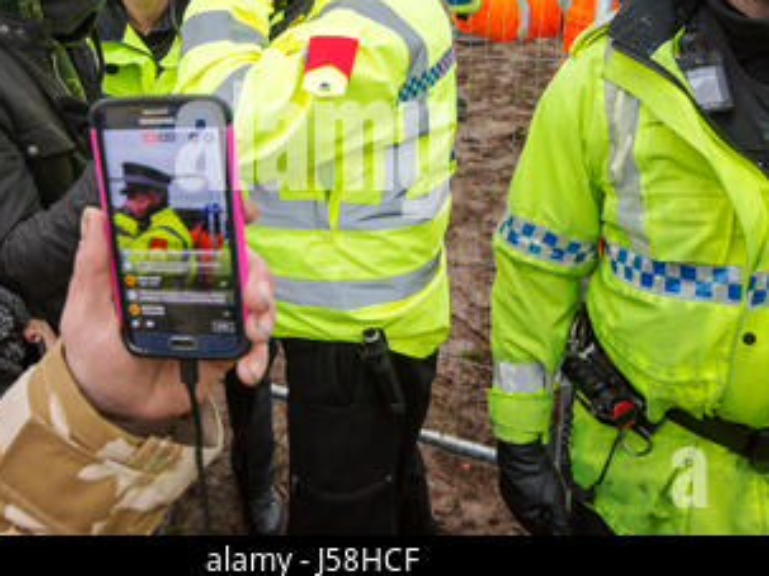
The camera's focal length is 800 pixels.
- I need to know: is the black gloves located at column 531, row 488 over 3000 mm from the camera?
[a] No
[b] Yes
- [a]
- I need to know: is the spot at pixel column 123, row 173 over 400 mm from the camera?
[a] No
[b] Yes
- [b]
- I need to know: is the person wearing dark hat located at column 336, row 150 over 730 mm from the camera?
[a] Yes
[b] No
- [a]
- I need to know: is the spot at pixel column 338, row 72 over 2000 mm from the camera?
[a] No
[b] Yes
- [a]
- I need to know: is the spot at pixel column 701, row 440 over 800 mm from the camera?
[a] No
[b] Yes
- [b]
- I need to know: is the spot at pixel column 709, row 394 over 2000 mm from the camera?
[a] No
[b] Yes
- [a]
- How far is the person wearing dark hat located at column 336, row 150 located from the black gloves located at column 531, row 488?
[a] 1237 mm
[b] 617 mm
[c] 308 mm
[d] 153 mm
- [b]
